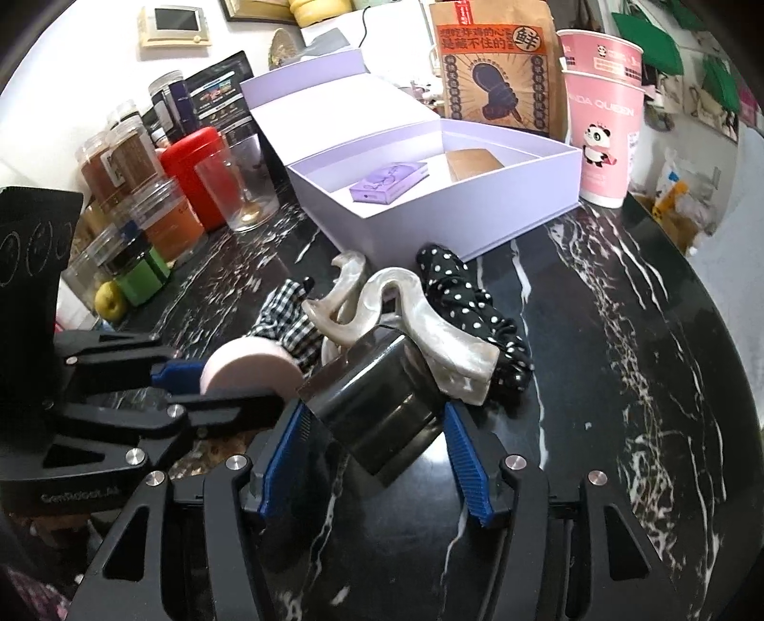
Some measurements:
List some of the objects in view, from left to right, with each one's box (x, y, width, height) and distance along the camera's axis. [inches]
red plastic jar: [159, 128, 68, 104], 11.2 in
clear plastic cup: [195, 136, 84, 96], 10.8 in
lavender cardboard box: [242, 49, 339, 219], 12.4 in
black white gingham scrunchie: [247, 279, 76, 94], 6.7 in
pearl white hair claw: [302, 251, 198, 154], 4.1 in
small purple box: [350, 162, 78, 42], 10.6 in
black polka dot scrunchie: [416, 244, 118, 148], 5.5 in

